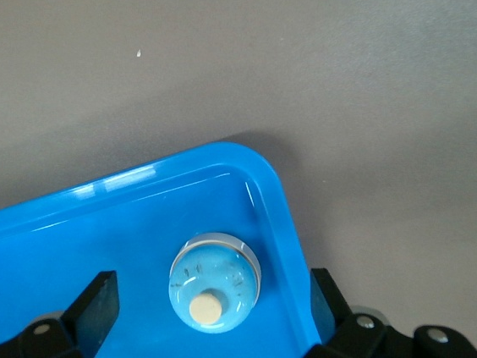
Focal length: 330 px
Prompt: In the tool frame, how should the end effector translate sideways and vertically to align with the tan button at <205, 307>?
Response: left: 0.7 cm, down: 3.6 cm

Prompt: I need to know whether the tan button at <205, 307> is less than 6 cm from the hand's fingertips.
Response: yes

